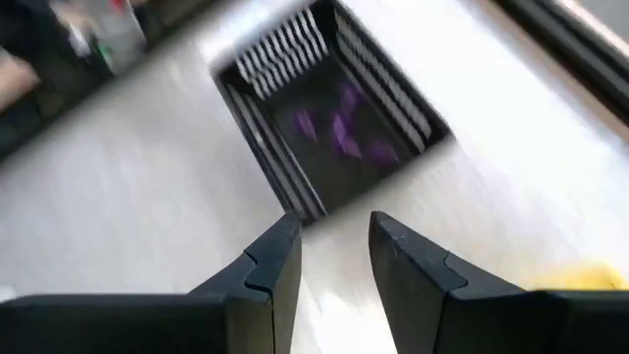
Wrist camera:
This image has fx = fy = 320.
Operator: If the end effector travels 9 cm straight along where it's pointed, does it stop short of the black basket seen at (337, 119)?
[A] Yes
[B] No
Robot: [A]
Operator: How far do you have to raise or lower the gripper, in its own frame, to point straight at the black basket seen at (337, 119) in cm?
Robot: 0.5 cm up
